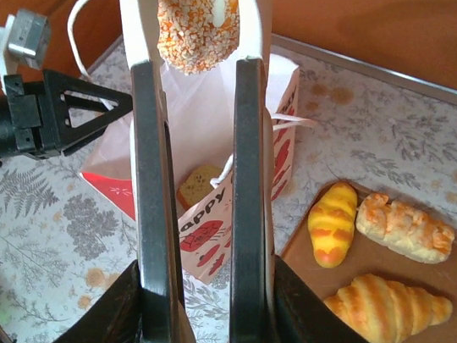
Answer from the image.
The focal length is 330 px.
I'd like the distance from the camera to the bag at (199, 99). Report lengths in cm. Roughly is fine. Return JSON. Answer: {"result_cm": 41}
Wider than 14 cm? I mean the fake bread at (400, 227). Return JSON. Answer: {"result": false}
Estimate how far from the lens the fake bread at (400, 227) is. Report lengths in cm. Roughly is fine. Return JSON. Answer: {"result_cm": 41}
